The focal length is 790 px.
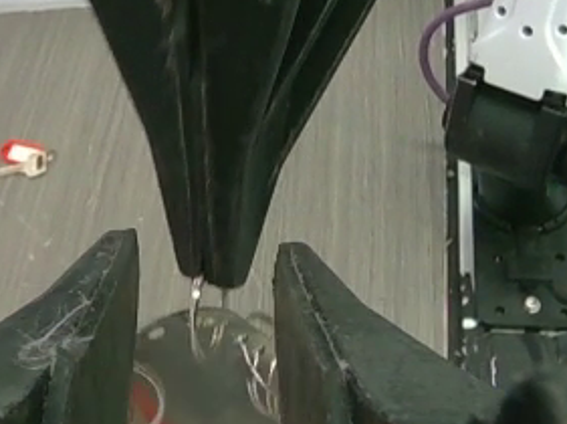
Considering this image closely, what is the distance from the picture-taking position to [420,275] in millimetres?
573

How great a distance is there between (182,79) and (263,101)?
1.4 centimetres

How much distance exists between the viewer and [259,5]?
0.394 ft

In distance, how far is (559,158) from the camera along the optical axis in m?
0.468

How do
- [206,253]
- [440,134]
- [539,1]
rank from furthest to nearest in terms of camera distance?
1. [440,134]
2. [539,1]
3. [206,253]

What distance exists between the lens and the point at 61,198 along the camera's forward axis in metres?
0.668

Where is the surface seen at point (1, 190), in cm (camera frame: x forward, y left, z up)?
(68.4, 25.1, 1.8)

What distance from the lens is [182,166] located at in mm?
146

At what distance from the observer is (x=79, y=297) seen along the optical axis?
0.105 meters

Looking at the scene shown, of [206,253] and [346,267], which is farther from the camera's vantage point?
[346,267]

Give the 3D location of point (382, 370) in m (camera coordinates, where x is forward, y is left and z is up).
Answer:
(0.086, -0.010, -0.017)

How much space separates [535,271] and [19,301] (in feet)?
1.266

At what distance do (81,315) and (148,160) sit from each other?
0.583 m

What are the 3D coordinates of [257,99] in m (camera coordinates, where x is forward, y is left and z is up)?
(0.135, 0.005, 0.019)

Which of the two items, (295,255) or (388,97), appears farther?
(388,97)

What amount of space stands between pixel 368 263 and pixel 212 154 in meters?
0.449

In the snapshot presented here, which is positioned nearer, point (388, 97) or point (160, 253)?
point (160, 253)

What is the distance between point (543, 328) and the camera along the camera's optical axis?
53.1cm

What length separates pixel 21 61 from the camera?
769mm

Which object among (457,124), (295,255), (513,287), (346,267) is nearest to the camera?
(295,255)

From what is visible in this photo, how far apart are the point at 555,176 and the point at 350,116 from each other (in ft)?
0.713

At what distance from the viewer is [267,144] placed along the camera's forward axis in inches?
6.21

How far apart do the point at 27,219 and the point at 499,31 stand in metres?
0.417
